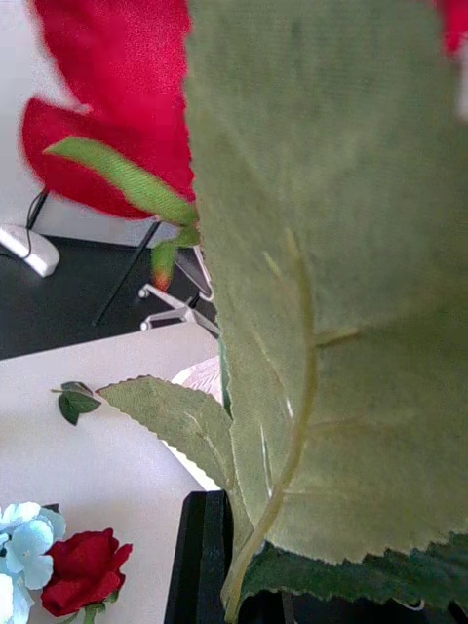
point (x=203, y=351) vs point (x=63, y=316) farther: point (x=63, y=316)
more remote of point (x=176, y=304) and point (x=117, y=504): point (x=176, y=304)
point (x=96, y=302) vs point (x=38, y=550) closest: point (x=38, y=550)
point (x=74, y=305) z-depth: 2.2 meters
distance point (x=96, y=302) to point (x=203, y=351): 1.5 meters
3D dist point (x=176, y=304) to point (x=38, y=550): 2.5 meters
